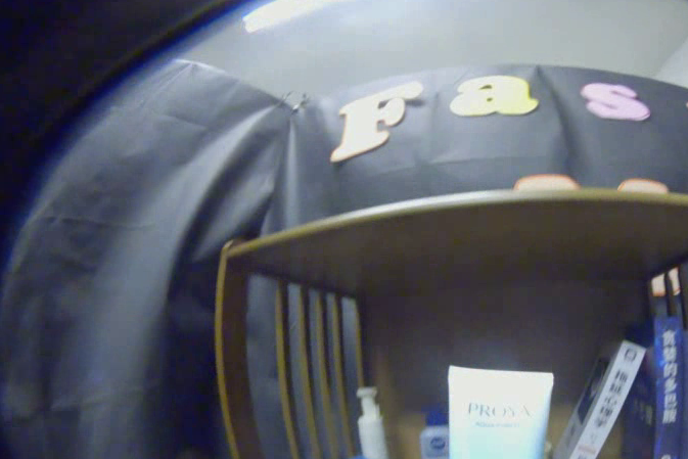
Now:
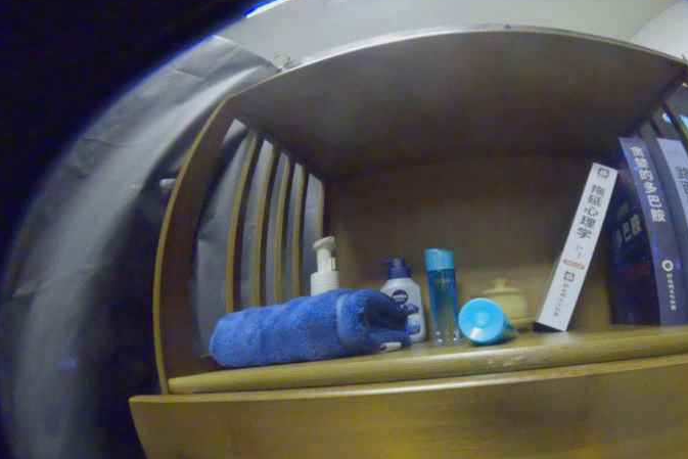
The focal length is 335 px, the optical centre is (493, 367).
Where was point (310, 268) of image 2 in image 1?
[356, 408]
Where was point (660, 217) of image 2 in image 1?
[671, 417]
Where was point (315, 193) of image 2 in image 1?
[349, 314]
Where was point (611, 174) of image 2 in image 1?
[638, 355]
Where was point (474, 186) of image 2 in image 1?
[507, 318]
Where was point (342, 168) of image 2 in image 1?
[373, 290]
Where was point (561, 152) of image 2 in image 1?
[596, 279]
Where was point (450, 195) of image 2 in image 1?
[483, 328]
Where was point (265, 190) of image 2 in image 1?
[302, 350]
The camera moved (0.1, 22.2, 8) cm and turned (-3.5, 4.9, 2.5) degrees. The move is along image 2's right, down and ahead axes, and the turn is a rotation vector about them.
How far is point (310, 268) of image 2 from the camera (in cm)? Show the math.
Same point in image 1: (356, 408)
Lens distortion: too large to triangulate
Estimated depth ~ 42.3 cm
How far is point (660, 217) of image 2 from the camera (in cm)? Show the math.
Same point in image 1: (671, 417)
Lens distortion: too large to triangulate
Estimated depth ~ 29.7 cm
